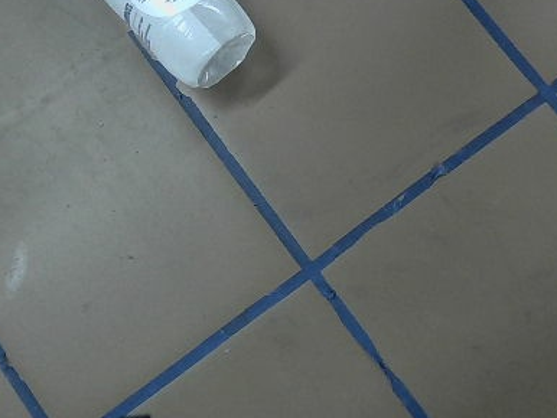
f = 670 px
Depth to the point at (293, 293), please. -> Looks like 53.0 centimetres.
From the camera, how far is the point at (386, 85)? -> Its depth is about 53.7 centimetres.
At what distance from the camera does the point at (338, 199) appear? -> Roughly 53.3 centimetres from the viewpoint.
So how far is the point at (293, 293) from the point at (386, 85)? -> Looks like 18.4 centimetres.
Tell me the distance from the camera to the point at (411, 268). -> 52.3 centimetres or so.
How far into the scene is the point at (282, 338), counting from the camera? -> I'd say 52.8 centimetres.
